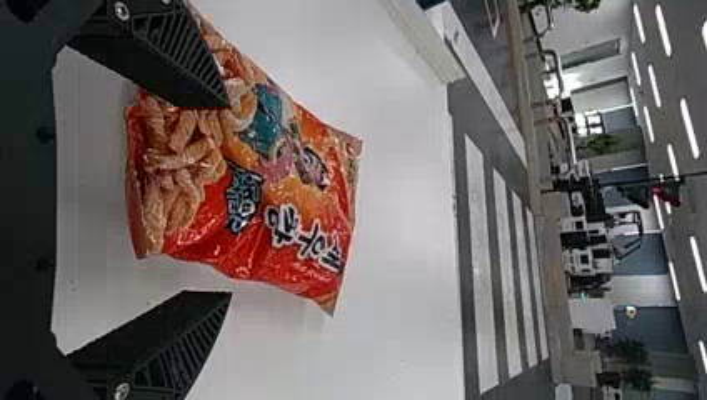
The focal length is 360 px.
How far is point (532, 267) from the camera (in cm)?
536.7
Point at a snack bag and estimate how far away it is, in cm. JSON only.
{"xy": [244, 170], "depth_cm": 23.0}
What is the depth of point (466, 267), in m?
2.934
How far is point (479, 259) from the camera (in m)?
3.248
